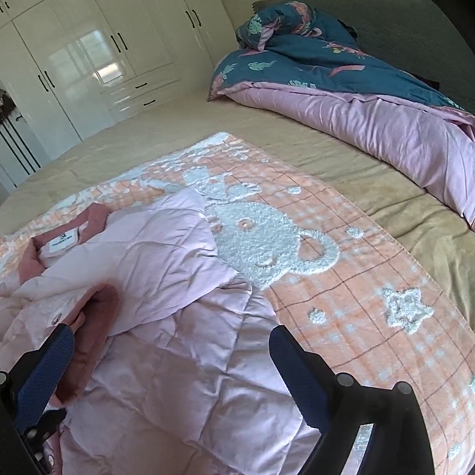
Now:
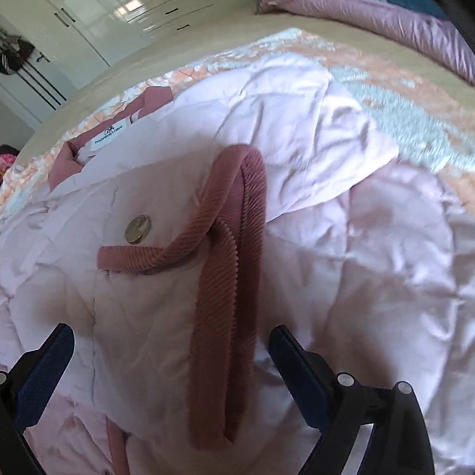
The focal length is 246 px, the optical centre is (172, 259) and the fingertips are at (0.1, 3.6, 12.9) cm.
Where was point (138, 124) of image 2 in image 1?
[77, 251]
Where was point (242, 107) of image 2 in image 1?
[130, 253]
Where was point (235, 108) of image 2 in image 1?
[127, 253]
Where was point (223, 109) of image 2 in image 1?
[122, 252]
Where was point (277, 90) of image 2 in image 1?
[154, 240]
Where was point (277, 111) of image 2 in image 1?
[146, 261]
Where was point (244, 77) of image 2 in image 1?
[142, 222]
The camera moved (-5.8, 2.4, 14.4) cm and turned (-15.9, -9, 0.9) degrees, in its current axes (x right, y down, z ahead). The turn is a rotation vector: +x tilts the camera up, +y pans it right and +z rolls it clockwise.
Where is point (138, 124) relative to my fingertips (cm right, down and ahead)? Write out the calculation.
Match in image 1: (77, 251)
Lens distortion: too large to triangulate
Depth by eye: about 22.0 cm
Right of the camera: about -3.4 cm
Down from the camera: about -13.6 cm
Offset = (right, down, depth) - fingertips = (-3.4, -13.6, 22.0) - (0.1, 3.6, 12.9) = (-3.5, -17.2, 9.1) cm
Would closing now pinch that exact spot? no
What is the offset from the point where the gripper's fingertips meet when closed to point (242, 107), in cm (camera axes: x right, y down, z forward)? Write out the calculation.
Match in image 1: (130, 253)
Lens distortion: too large to triangulate
Depth by eye: about 15.6 cm
Right of the camera: about 5.3 cm
Down from the camera: about -11.6 cm
Offset = (right, down, depth) - fingertips = (5.3, -11.6, 15.6) - (0.1, 3.6, 12.9) = (5.2, -15.2, 2.7) cm
Would closing now pinch that exact spot? no
